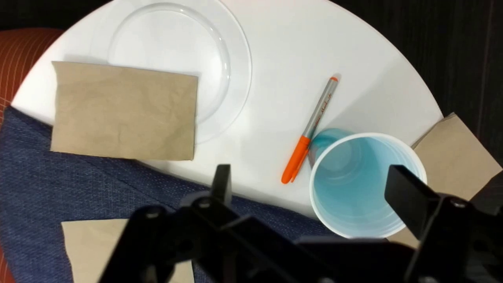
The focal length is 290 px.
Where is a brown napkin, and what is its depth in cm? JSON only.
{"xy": [458, 157], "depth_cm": 37.0}
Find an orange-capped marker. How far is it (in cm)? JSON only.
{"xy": [310, 130], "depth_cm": 34.8}
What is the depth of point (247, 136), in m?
0.354
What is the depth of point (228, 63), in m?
0.334
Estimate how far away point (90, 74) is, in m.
0.333
